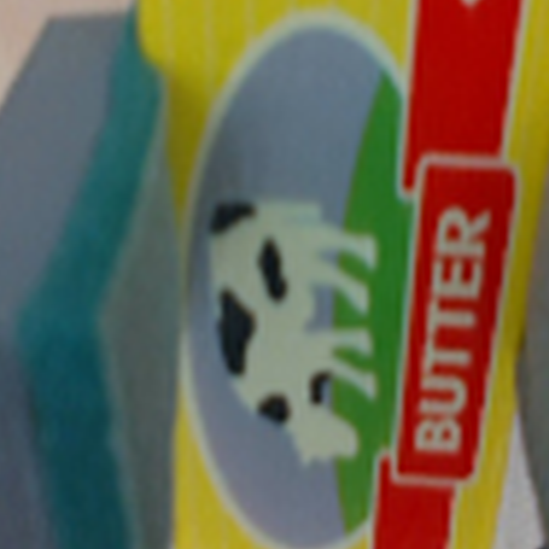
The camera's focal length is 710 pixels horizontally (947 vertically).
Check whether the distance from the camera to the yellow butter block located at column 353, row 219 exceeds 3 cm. Yes.
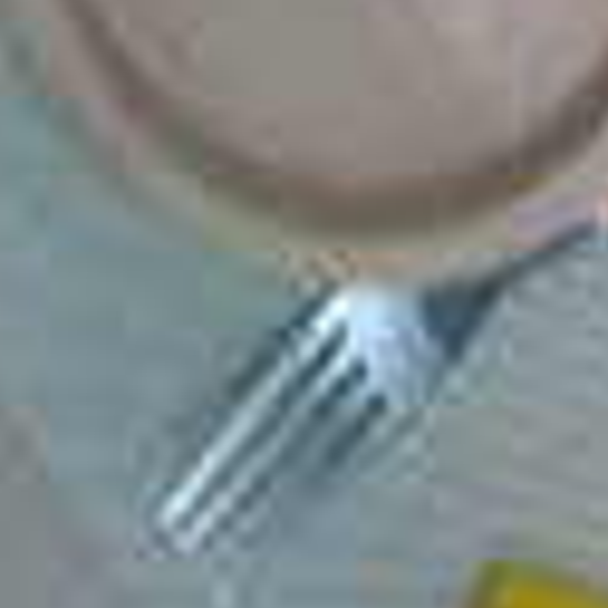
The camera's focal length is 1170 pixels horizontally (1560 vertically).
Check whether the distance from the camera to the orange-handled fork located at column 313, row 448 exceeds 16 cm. Yes.
